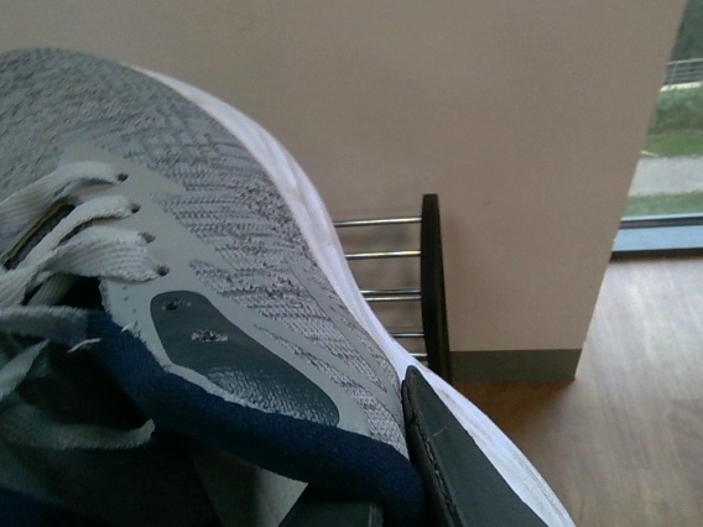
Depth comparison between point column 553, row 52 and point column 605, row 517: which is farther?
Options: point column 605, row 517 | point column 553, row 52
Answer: point column 605, row 517
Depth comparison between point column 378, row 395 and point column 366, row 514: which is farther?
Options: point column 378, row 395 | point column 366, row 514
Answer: point column 378, row 395
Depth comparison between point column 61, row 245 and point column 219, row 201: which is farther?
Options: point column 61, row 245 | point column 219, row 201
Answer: point column 219, row 201
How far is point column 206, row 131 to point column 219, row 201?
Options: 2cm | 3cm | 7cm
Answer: 3cm
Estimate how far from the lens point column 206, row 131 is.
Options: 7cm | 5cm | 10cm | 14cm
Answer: 14cm
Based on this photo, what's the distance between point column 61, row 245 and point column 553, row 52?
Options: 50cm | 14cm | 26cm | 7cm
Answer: 50cm
